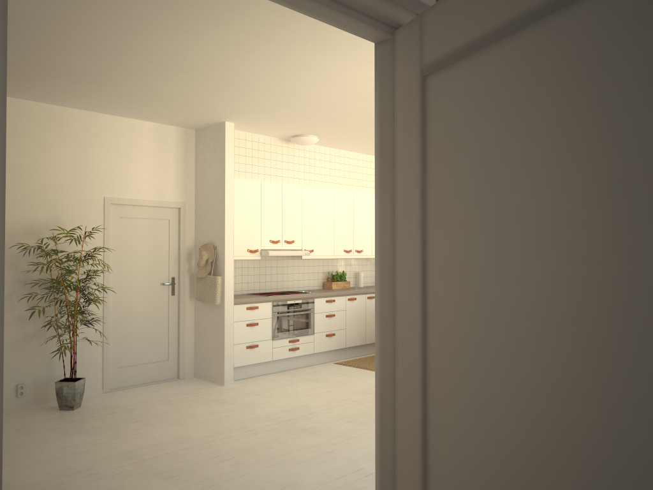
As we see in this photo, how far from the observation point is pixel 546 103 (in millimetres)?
889

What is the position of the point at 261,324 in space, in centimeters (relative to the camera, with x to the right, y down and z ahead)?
(-76, 98, 662)

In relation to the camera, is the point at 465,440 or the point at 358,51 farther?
the point at 358,51

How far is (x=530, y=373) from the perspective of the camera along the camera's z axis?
917mm

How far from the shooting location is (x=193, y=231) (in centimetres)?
663

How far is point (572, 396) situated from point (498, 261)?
0.25 metres

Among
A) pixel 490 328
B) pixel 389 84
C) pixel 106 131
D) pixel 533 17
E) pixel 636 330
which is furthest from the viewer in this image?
pixel 106 131

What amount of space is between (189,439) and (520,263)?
4.02 metres

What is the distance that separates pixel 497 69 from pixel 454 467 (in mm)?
753

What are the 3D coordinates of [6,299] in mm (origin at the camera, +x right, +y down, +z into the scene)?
(-2954, 541, 5213)

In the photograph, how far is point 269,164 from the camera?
703 cm

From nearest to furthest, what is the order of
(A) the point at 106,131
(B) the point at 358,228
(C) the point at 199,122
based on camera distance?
(A) the point at 106,131 < (C) the point at 199,122 < (B) the point at 358,228

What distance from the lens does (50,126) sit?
5513 mm

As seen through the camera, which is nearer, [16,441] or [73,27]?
[73,27]

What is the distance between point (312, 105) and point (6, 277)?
3291mm

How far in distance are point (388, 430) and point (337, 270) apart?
7006 millimetres

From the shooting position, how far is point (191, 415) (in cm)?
505

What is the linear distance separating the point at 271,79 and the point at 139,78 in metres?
1.09

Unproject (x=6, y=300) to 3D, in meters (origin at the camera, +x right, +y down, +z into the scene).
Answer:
(-2.96, 0.55, 5.22)

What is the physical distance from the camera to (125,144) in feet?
19.9

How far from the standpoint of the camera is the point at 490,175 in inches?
39.8

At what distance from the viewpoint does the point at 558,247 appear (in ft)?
2.84

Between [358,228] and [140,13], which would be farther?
[358,228]
